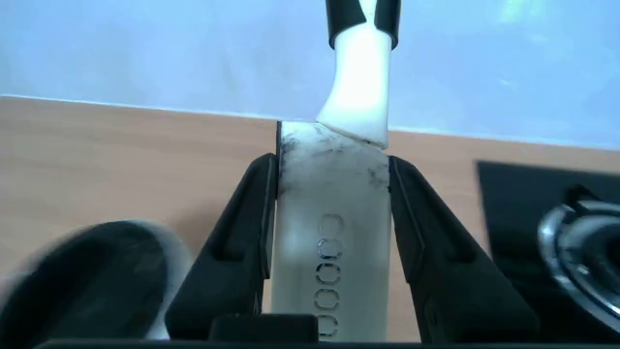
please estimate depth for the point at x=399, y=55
roughly 569 millimetres
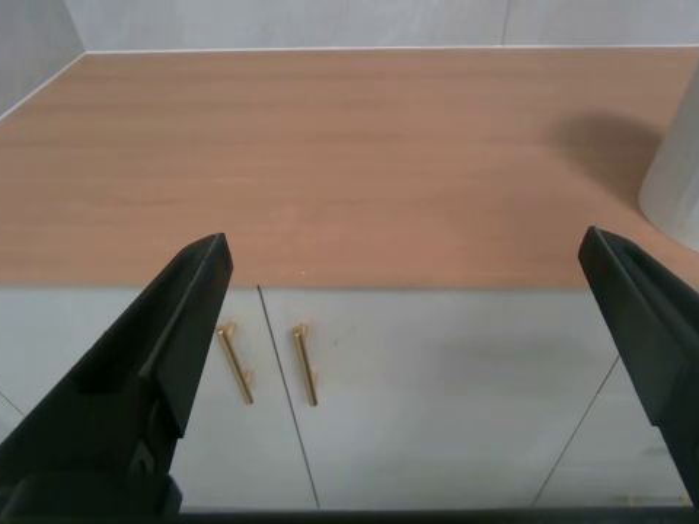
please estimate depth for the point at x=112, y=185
roughly 572 millimetres
